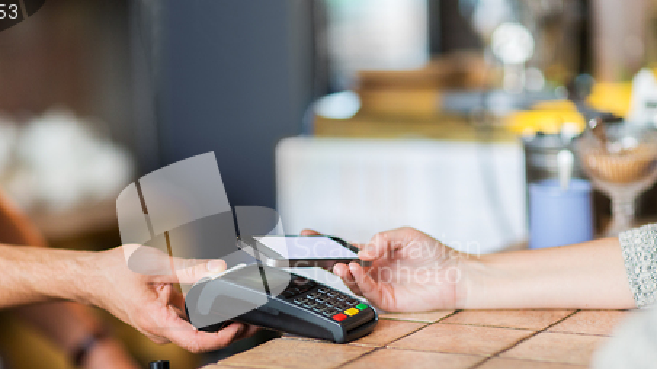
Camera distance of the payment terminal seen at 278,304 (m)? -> 0.996 m.
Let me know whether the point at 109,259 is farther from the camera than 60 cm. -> Yes.
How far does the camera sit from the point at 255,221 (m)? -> 1.048 m.
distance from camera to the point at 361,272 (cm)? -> 106.1 cm.
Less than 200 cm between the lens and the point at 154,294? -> Yes.
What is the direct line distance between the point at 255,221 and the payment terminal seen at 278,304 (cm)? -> 8.9 cm.
